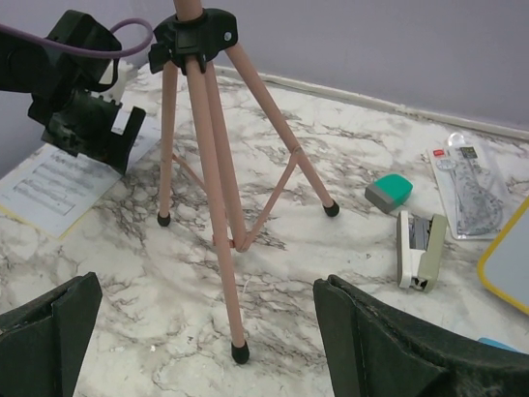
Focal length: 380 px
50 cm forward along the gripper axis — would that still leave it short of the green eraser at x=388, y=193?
Nope
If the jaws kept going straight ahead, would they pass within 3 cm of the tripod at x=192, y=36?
Yep
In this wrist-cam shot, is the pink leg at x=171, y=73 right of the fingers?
Nope
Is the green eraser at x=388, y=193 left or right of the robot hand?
Looks like right.
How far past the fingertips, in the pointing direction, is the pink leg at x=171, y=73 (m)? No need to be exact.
0.22 m forward.
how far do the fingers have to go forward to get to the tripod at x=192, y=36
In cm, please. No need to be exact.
Approximately 20 cm.
